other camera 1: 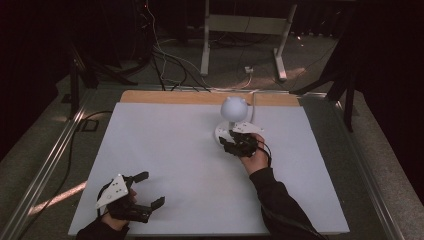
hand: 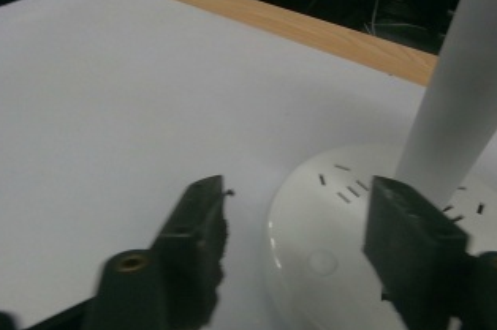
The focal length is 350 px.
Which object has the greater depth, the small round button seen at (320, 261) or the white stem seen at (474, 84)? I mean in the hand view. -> small round button
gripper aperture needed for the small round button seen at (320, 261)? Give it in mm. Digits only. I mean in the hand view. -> 11
